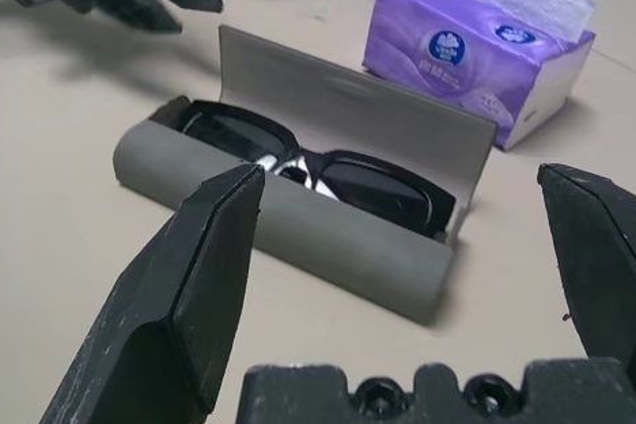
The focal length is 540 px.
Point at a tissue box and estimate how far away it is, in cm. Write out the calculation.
Location: (447, 44)
Edge pixels: (370, 30), (566, 96)
Apparent size = √((566 − 370)² + (96 − 30)²) = 207 px
Real size ≈ 13.9 cm
Depth = focal length × real size ÷ apparent size = 540 × 13.9 ÷ 207 = 36.3 cm
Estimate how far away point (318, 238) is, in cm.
21.9
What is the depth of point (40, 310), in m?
0.19
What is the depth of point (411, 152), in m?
0.28
